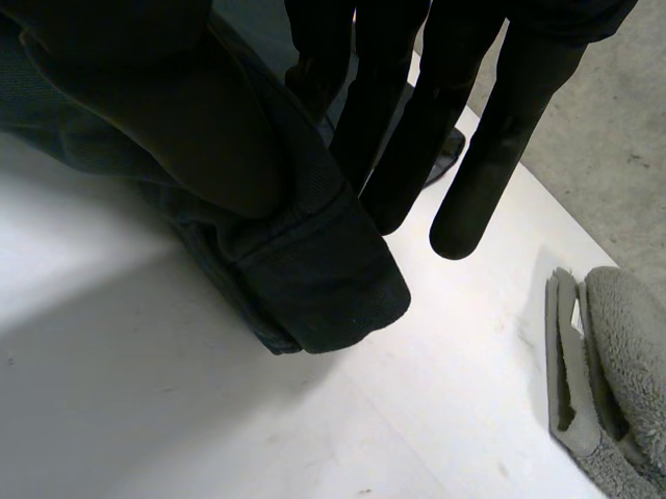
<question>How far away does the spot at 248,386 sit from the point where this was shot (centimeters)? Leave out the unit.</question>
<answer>16.0</answer>
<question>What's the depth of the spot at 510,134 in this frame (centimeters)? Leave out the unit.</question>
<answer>11.6</answer>
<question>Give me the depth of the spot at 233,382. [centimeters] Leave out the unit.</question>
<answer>15.8</answer>
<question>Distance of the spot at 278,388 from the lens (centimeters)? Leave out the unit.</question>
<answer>16.7</answer>
